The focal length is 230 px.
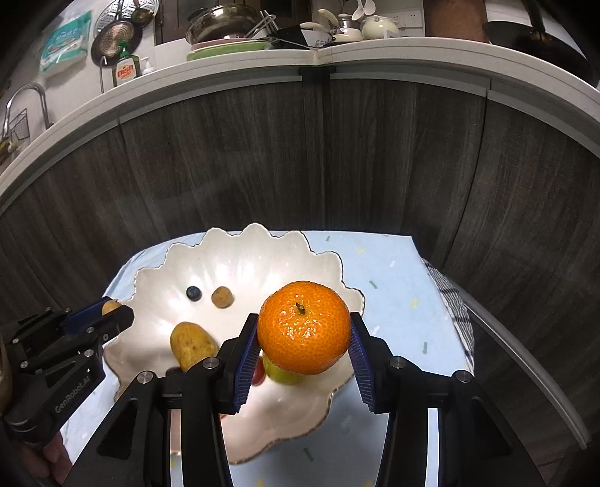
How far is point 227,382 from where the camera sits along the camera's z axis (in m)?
0.067

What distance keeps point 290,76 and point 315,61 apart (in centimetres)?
6.9

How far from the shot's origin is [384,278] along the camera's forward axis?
12.08 inches

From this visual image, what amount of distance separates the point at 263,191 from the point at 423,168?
362 mm

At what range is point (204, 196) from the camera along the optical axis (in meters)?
0.462

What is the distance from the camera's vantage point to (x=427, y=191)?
330 millimetres

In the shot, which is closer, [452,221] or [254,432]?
[254,432]

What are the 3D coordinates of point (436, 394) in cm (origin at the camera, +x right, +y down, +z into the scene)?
(4.6, 4.7, 5.8)

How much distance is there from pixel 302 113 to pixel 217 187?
0.258 meters

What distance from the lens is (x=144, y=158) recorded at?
34.1 centimetres

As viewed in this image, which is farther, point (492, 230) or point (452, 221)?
point (452, 221)

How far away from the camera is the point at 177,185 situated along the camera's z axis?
0.415m

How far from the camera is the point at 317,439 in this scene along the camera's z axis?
16.6cm

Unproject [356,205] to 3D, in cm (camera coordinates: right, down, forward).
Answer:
(12.5, -12.0, 52.2)

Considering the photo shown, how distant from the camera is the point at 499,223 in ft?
0.752

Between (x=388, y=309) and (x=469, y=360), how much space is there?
0.411ft

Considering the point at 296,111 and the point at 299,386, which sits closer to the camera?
the point at 299,386
